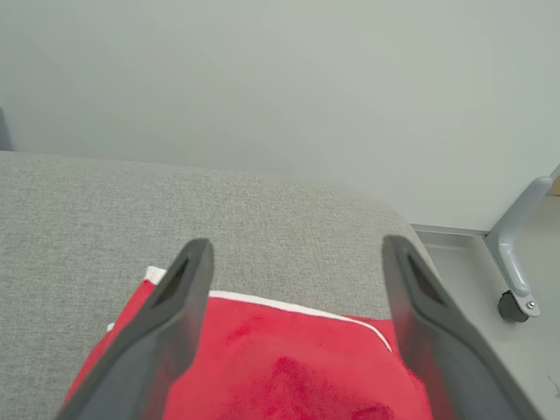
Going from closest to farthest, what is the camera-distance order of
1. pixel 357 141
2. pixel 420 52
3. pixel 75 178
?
1. pixel 75 178
2. pixel 420 52
3. pixel 357 141

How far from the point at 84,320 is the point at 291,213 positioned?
0.628 ft

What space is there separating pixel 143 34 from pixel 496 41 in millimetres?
500

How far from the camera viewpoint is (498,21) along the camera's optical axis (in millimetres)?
597

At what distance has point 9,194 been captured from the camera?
11.93 inches

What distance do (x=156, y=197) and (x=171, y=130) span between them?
0.341 metres

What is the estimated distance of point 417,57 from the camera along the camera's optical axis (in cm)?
62.3

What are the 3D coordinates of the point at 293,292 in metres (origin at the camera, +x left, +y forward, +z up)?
(-0.011, 0.311, -0.061)

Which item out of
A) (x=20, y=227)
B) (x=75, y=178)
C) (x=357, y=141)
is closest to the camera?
(x=20, y=227)

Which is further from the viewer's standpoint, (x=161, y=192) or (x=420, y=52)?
(x=420, y=52)

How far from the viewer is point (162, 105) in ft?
2.044

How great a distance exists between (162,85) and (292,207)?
0.328 m

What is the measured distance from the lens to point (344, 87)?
2.105 ft

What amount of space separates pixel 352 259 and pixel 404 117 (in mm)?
416

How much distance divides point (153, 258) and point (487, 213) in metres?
0.788

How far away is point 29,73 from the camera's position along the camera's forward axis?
0.564m

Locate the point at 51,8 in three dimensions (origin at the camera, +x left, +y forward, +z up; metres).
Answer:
(0.277, 0.510, 0.245)

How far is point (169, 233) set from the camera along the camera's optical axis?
1.039 feet

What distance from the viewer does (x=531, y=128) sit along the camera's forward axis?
75.0cm

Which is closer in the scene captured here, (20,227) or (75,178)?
(20,227)

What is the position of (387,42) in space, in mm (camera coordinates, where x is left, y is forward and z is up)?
(-152, 599, 237)

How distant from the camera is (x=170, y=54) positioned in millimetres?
571

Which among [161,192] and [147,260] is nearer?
[147,260]
